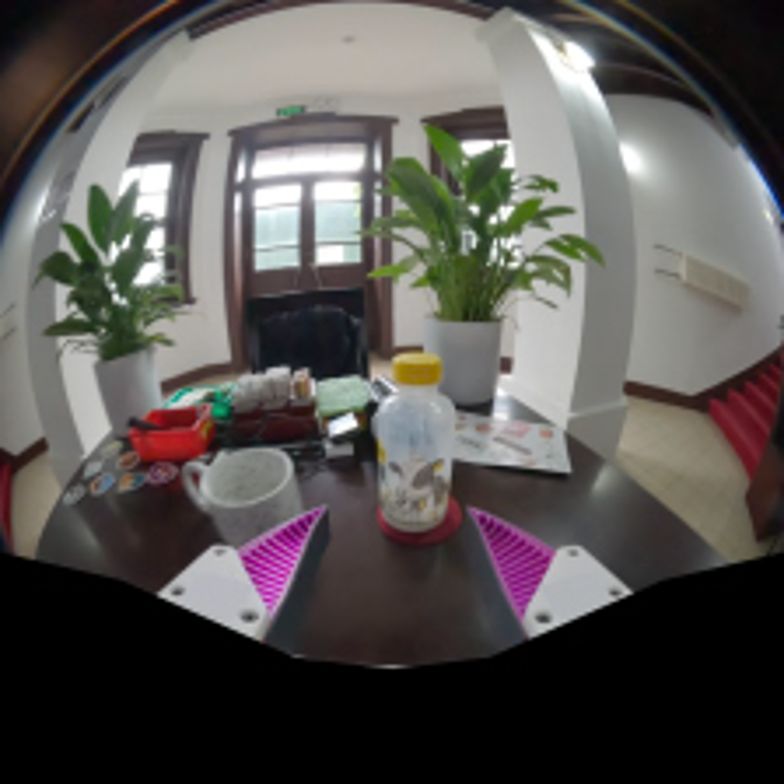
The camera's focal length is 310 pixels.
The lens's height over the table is 23 cm.
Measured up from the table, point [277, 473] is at 6 cm.
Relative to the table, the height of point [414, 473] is 8 cm.
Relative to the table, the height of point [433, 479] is 7 cm.
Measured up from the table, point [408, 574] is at 0 cm.
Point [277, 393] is 6 cm above the table.
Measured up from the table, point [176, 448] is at 3 cm.
